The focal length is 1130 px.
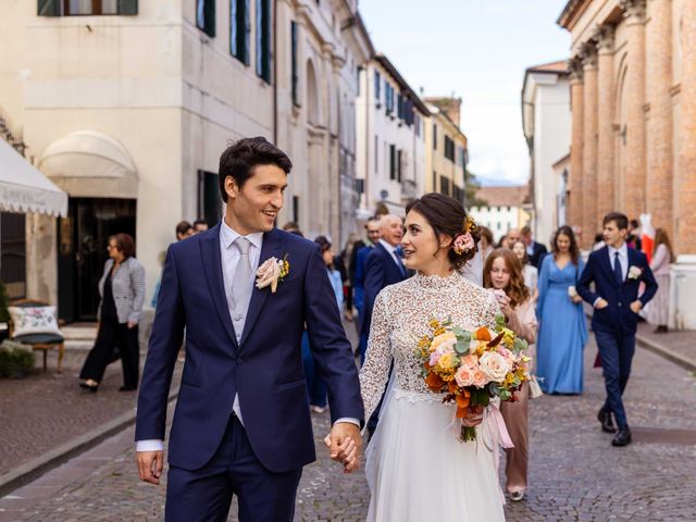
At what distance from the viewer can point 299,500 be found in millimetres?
7543

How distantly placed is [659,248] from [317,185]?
46.1 feet

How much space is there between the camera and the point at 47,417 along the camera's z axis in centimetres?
1113

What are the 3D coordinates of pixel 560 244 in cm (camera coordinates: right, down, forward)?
(246, -20, 1310)

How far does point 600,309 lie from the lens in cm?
989

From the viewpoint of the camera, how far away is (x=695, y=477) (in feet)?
27.2

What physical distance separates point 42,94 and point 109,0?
1.90 m

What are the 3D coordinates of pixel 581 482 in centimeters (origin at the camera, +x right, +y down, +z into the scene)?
(168, 159, 814)

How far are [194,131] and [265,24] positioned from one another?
288 inches

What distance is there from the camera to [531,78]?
6066 cm

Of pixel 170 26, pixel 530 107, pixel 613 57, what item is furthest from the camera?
pixel 530 107

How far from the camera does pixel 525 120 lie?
7281 centimetres

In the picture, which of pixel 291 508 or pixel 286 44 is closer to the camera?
pixel 291 508

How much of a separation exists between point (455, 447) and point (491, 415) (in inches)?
10.2

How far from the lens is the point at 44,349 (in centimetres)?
1473

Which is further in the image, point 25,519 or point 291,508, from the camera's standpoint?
point 25,519

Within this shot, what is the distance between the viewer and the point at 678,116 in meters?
25.8

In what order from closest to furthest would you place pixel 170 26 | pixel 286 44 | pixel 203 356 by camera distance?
1. pixel 203 356
2. pixel 170 26
3. pixel 286 44

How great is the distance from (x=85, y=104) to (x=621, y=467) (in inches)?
496

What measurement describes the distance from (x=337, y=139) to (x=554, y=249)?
23.9 meters

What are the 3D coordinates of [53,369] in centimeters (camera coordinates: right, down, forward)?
(-392, 144, 1508)

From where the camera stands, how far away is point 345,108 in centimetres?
4109

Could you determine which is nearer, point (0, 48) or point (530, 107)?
point (0, 48)
